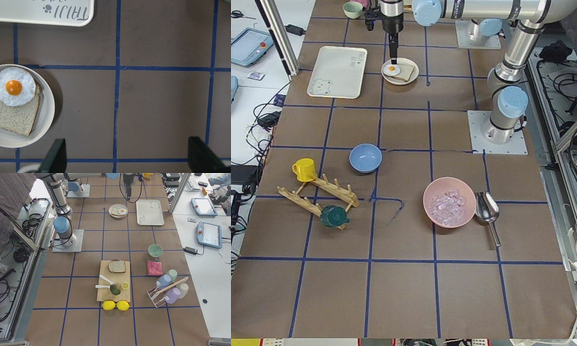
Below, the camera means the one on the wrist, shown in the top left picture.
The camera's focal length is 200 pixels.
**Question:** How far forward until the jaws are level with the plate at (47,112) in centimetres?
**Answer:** 31.8 cm

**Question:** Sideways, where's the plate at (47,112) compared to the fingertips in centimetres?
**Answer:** 16.6 cm to the left

